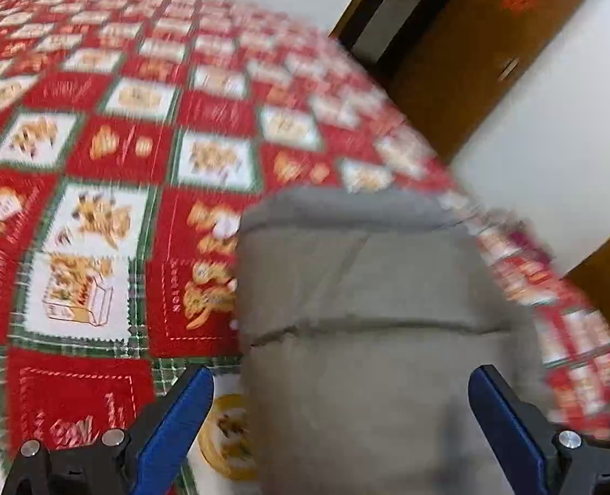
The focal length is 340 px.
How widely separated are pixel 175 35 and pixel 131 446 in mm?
640

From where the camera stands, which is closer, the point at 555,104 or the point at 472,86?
the point at 555,104

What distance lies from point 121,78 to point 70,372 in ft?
1.146

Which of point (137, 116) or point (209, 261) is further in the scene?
point (137, 116)

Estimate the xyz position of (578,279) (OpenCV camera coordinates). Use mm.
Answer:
(965, 96, 901)

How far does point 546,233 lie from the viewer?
4.770 feet

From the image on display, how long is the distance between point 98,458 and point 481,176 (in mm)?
2178

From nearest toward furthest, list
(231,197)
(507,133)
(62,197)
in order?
1. (62,197)
2. (231,197)
3. (507,133)

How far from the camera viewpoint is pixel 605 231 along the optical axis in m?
1.144

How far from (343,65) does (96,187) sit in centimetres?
70.5

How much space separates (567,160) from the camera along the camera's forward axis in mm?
1331

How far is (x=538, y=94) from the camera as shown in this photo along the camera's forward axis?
145.5cm

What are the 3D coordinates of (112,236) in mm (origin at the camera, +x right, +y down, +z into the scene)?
(-129, -10, 198)

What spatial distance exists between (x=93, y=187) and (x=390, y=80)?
2.772 m

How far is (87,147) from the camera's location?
238 mm

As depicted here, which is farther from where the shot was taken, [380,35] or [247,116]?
[380,35]

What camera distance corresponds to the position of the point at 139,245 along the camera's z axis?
0.204 metres

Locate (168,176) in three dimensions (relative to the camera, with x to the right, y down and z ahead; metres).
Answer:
(-0.113, -0.059, 0.257)

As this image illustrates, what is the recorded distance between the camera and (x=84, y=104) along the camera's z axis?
273 mm

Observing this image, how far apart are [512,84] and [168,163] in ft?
6.819

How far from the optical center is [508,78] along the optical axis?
1547 millimetres

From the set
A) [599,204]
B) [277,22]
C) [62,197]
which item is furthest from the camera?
[599,204]

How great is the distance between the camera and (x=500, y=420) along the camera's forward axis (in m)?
0.076
